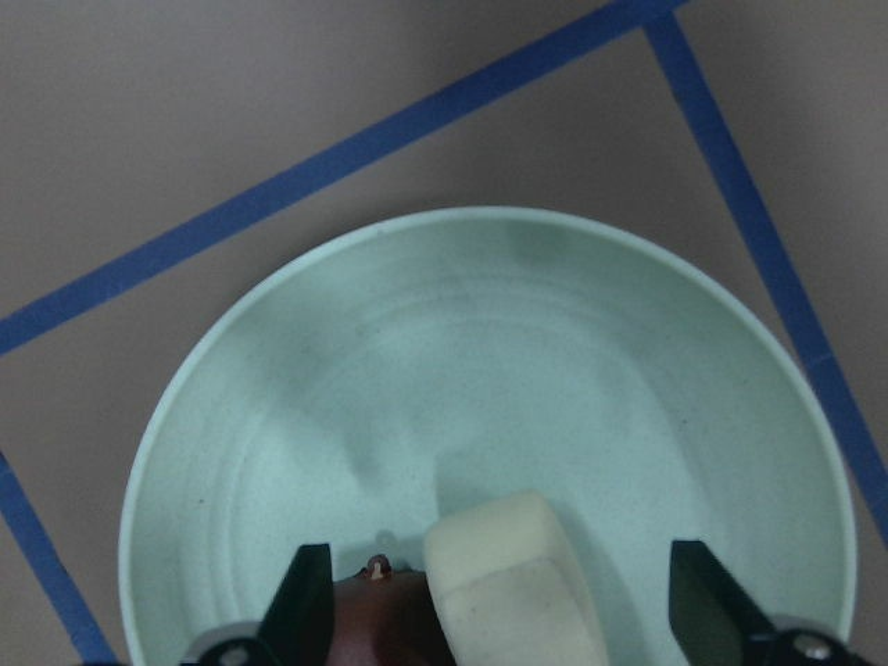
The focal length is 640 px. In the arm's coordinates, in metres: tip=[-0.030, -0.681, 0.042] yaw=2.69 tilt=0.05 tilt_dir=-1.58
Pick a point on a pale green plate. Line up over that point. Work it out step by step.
Pale green plate: pixel (441, 361)
Going straight down, the gripper lands at: (497, 565)
Offset right in the picture ≈ -0.016 m
Offset up in the picture ≈ 0.048 m
Picture right, in the arm's axes = (cos(yaw), sin(yaw)) = (cos(2.69), sin(2.69)) = (-0.900, 0.436)
Picture up, in the arm's axes = (-sin(yaw), cos(yaw)) = (-0.436, -0.900)
Move = offset right * picture right + offset up * picture up = -0.016 * (-0.900, 0.436) + 0.048 * (-0.436, -0.900) = (-0.007, -0.050) m
Target = tip + move = (-0.030, -0.681) + (-0.007, -0.050) = (-0.037, -0.731) m
Distance to move = sqrt((-0.007)^2 + (-0.050)^2) = 0.050 m
Lined up before the move (within 0.02 m)? 0.050 >= 0.02, so no
